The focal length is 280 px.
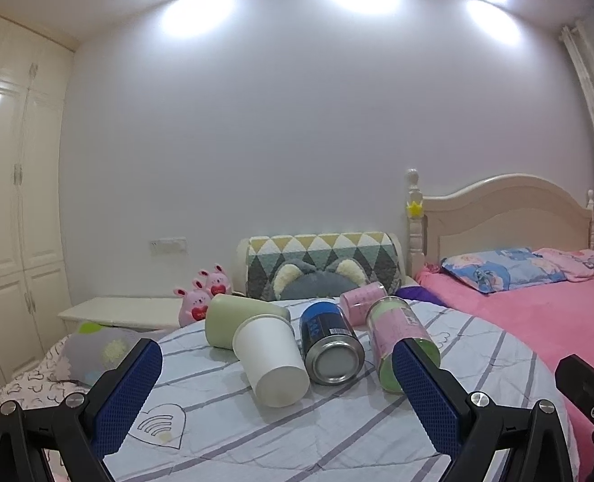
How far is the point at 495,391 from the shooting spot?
19.7 centimetres

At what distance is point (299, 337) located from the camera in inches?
15.42

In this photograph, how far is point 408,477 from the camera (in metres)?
0.129

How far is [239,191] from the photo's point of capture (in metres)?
1.351

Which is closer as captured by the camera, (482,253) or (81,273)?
(482,253)

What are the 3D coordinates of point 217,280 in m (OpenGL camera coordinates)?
(-0.293, -0.143, -0.992)

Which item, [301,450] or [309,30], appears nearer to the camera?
[301,450]

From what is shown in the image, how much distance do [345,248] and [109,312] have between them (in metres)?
1.245

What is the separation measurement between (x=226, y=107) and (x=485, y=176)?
4.745 feet

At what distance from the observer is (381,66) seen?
48.71 inches

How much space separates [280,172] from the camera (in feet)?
4.360

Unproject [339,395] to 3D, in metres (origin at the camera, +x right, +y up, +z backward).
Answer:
(0.046, -0.155, -0.248)

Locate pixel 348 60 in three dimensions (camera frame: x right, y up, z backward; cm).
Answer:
(28.9, 96.6, -124.6)

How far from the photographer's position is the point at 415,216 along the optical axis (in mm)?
1249

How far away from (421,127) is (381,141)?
9.93 inches

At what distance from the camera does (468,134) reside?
1241 mm

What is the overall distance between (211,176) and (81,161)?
101.7 cm

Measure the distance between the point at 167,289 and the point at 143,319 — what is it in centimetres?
33.2

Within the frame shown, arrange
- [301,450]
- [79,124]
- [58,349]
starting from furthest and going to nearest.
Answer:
[79,124] > [58,349] > [301,450]

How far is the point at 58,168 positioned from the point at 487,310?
256.3cm

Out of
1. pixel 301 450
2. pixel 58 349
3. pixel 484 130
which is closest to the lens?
pixel 301 450

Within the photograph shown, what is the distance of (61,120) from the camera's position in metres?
1.376

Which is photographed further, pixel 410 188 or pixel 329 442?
pixel 410 188
